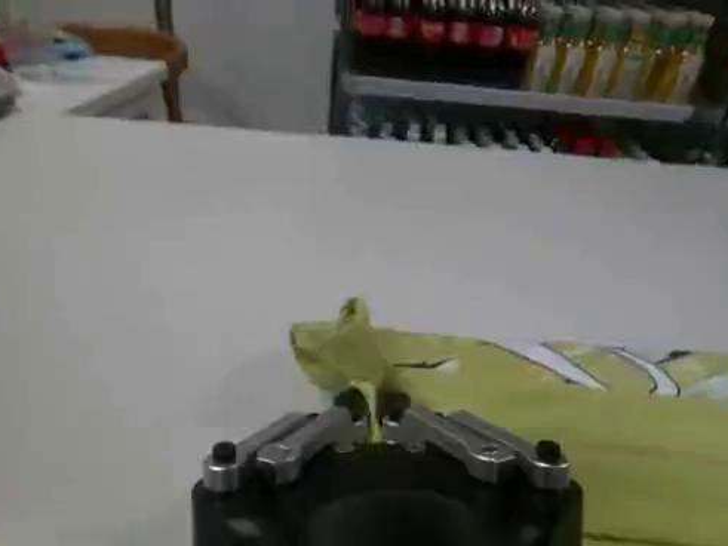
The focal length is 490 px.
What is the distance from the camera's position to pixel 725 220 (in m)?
0.478

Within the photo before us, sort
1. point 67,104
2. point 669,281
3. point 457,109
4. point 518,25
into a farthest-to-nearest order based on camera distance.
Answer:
point 457,109 > point 518,25 > point 67,104 > point 669,281

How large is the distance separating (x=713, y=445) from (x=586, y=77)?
4.059 ft

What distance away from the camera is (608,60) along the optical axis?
1.231m

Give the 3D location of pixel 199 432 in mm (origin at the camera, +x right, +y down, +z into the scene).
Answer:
(-74, 71, 214)

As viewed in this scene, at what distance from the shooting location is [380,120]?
57.10 inches

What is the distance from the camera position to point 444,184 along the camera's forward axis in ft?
1.619

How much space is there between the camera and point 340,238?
379mm

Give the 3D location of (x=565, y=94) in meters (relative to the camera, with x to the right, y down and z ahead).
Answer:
(0.511, -0.454, 1.270)

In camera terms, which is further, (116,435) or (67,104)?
(67,104)

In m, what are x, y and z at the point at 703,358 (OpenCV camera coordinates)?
(0.194, 0.049, 0.287)

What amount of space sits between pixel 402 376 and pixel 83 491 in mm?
151

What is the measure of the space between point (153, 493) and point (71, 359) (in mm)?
97

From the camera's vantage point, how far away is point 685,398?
257mm

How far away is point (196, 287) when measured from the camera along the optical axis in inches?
12.14

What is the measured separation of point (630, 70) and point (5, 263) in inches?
54.54

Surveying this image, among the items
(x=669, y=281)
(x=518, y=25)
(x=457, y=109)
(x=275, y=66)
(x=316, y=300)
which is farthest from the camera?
(x=275, y=66)

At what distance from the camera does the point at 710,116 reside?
1238 millimetres

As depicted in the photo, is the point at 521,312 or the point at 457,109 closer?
the point at 521,312

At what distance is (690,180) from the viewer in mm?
571

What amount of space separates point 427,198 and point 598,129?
1179mm

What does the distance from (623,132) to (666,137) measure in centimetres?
12.3

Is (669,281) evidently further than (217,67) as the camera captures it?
No
